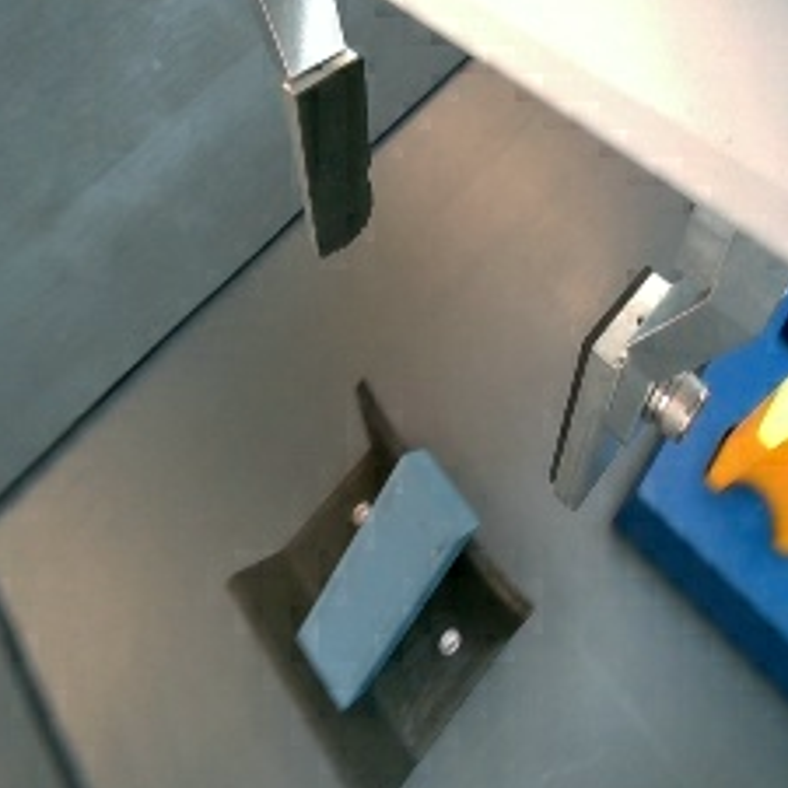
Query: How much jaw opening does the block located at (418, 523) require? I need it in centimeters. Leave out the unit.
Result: 4.4
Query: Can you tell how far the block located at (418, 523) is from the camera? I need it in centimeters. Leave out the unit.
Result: 25.3
